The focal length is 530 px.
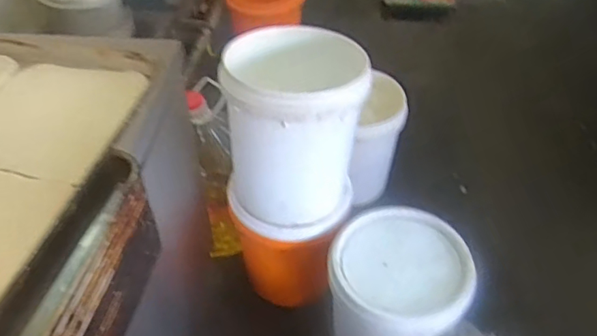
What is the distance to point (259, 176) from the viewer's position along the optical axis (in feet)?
3.85

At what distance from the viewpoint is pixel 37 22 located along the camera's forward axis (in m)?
1.88

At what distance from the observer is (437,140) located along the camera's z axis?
6.077 feet

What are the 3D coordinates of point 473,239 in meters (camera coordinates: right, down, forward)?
(0.557, 0.228, 1.738)

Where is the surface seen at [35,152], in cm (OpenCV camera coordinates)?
(-28.7, -1.7, 56.3)

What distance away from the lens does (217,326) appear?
1.38 meters

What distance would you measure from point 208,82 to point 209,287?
54.7cm

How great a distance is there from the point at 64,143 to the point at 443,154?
146.1cm

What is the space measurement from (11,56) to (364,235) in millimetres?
826

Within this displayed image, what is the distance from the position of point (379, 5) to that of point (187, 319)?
67.35 inches

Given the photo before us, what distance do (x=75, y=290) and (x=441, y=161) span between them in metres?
1.53

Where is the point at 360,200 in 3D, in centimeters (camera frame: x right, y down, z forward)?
(19.8, 10.3, 173.6)

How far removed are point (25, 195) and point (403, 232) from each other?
2.944 ft

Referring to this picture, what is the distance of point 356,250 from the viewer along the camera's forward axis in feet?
4.01

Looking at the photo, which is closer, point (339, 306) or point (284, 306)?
point (339, 306)

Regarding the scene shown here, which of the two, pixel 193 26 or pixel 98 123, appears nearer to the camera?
pixel 98 123

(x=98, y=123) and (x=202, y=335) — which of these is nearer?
(x=98, y=123)

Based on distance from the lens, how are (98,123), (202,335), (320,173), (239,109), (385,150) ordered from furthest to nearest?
(385,150) → (202,335) → (320,173) → (239,109) → (98,123)

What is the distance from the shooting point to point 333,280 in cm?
120.5

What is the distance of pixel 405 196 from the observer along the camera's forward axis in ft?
5.70

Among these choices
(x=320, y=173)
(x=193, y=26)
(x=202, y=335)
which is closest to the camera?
(x=320, y=173)

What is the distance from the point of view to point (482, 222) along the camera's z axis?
167.7 centimetres

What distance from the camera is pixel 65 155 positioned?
555 mm
